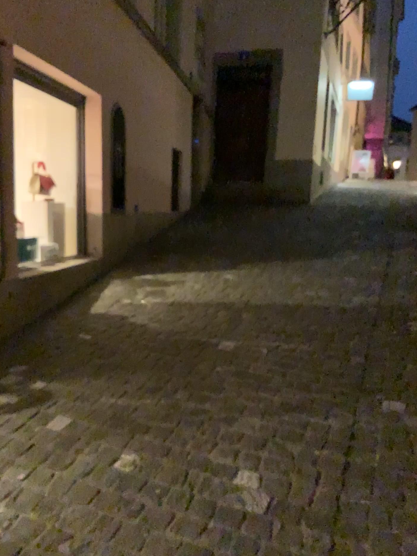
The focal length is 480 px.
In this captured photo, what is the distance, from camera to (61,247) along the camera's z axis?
4435mm

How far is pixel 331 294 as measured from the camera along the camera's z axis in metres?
3.98

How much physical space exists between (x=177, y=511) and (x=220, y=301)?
224cm

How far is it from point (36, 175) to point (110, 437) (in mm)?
3031

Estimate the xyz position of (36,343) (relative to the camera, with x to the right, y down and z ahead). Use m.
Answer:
(-1.06, 0.41, 2.99)

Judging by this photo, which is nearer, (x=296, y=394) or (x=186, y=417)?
(x=186, y=417)

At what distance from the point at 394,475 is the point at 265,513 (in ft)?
1.81

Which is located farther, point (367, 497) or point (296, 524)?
point (367, 497)

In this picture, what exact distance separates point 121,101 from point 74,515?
4131 millimetres

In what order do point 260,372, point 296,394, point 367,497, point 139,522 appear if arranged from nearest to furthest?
point 139,522 < point 367,497 < point 296,394 < point 260,372

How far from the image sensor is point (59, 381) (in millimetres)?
2526

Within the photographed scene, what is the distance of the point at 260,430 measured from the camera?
84.2 inches

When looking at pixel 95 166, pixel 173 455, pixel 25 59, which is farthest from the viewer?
pixel 95 166

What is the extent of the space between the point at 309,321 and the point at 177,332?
0.94m

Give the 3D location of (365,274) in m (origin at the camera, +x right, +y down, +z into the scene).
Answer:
(1.48, -0.04, 4.56)

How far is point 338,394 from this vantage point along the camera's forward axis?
2.44 meters

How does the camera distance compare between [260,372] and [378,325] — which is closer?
[260,372]

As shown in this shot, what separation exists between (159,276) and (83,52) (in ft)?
6.61

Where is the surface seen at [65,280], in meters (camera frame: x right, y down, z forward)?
(-1.15, 0.02, 3.88)

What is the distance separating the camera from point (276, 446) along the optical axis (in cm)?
203

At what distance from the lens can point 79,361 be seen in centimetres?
276

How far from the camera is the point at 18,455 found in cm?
194

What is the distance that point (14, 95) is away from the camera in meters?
4.22
